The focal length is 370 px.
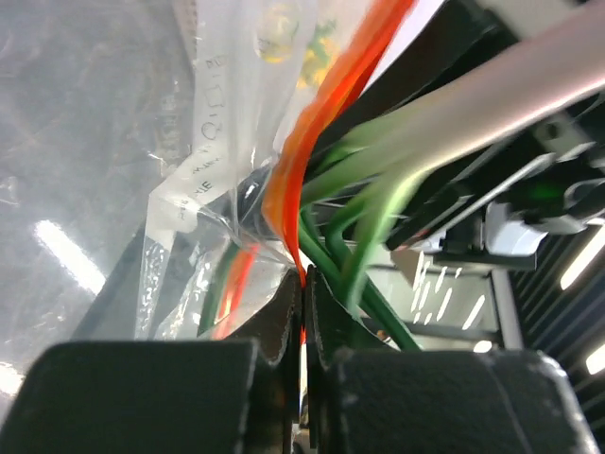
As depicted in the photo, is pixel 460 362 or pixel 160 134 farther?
pixel 160 134

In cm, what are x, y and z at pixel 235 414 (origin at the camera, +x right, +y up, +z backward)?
(-0.6, -1.6, -3.2)

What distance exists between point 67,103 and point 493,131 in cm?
30.3

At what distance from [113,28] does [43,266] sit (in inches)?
8.40

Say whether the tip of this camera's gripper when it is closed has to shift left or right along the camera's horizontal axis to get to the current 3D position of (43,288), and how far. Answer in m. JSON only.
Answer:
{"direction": "left", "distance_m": 0.196}

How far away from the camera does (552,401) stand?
0.03 metres

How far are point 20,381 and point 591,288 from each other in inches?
133.66

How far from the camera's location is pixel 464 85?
0.390 ft

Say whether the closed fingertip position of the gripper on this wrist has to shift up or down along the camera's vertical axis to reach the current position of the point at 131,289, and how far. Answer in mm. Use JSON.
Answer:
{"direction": "down", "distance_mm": 45}

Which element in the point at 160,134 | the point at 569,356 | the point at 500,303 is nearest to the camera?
the point at 160,134

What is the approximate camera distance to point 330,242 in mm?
144

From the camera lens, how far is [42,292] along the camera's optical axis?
273mm

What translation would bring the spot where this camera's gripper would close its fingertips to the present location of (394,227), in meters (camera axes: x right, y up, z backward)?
(0.045, 0.019, -0.035)

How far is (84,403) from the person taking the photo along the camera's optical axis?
1.20 inches

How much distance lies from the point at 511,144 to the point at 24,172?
29.6 cm

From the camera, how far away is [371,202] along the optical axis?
135 millimetres

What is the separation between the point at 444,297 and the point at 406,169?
4.33 m

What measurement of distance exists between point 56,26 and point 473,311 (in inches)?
174.53

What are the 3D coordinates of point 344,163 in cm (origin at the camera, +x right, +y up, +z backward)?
(1.4, 2.4, -13.8)

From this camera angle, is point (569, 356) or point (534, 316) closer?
point (569, 356)

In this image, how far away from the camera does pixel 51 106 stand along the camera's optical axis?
0.27 metres

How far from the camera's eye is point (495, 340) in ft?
12.78

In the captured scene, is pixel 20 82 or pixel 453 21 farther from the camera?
pixel 20 82

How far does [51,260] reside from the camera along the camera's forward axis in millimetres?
279

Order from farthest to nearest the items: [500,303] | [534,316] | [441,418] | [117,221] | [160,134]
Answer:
[500,303], [534,316], [160,134], [117,221], [441,418]

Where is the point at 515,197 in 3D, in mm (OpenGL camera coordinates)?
(142, 21, -252)

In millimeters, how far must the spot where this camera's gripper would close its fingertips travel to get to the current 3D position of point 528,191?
182
